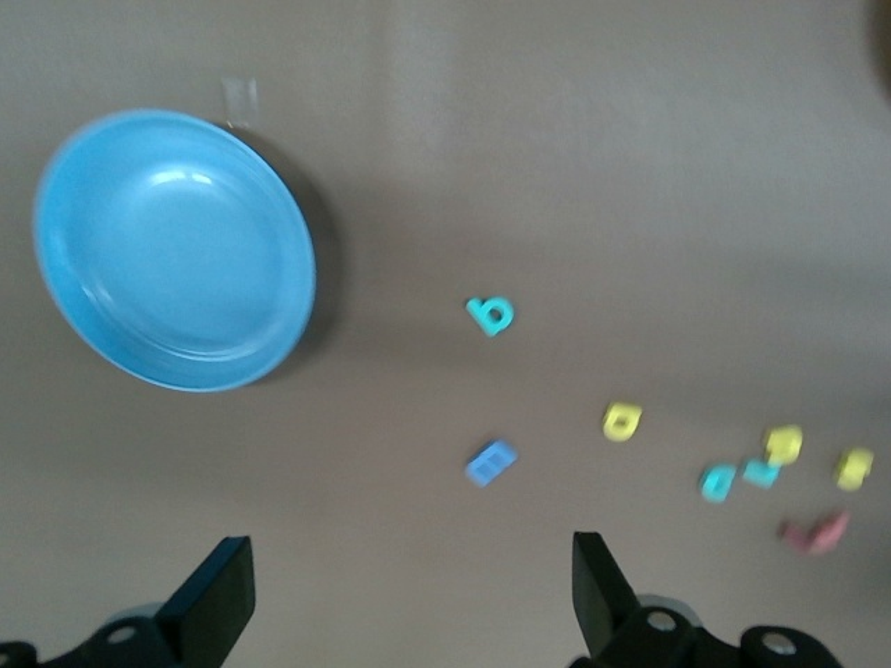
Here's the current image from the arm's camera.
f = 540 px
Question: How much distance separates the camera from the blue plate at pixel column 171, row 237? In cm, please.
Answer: 39.3 cm

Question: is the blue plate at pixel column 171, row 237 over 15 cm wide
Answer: yes

